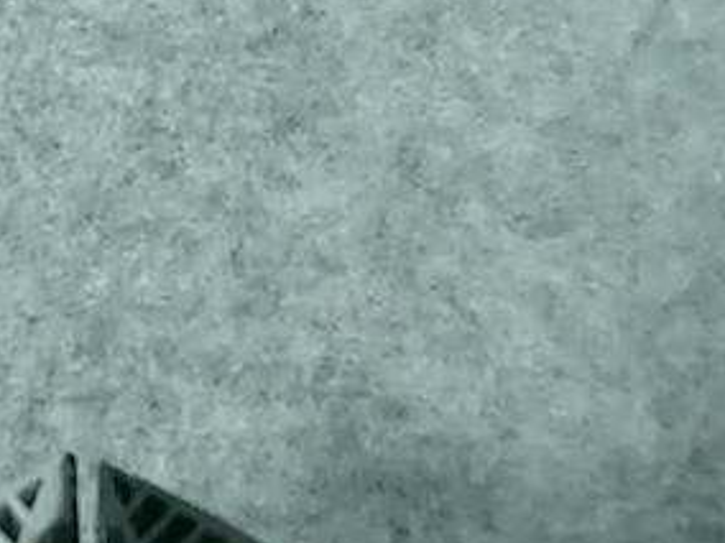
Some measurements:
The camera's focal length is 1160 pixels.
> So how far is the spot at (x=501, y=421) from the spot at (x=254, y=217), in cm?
5.7
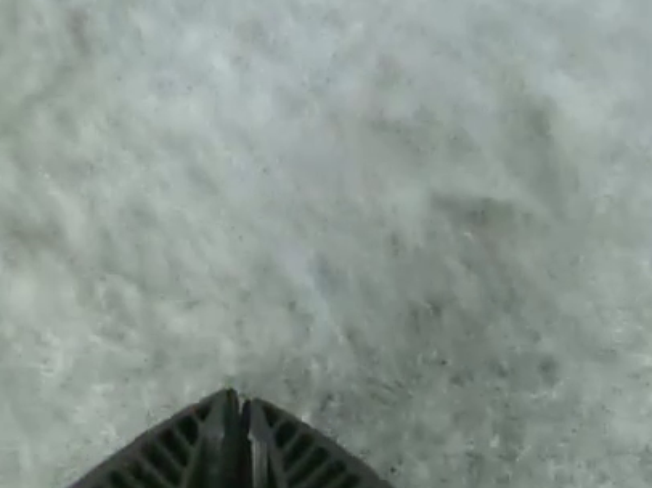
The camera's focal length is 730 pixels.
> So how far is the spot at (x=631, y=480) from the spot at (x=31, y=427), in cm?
13.0
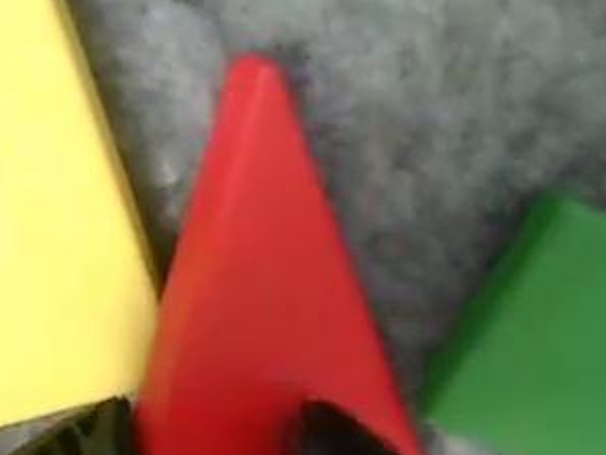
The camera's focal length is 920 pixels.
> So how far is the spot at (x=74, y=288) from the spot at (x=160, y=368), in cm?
1.6
